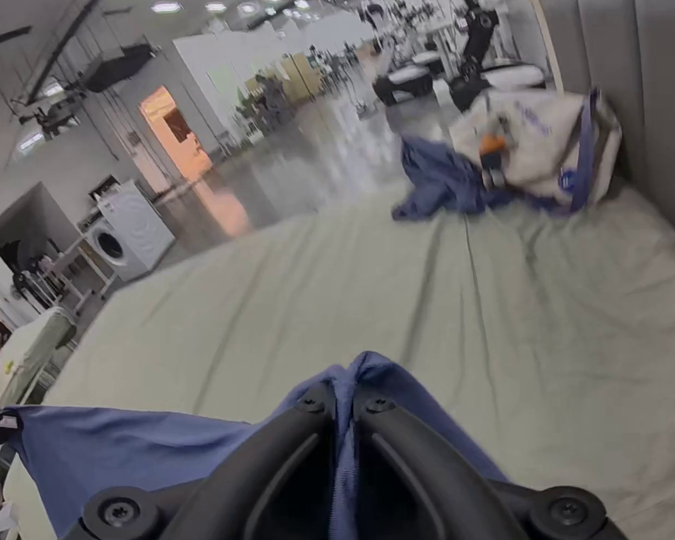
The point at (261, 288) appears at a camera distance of 72 centimetres.
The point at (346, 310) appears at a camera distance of 54 centimetres.
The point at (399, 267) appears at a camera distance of 56 centimetres.
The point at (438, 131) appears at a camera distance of 227 centimetres.
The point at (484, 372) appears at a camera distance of 34 centimetres.
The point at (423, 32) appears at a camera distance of 266 centimetres.
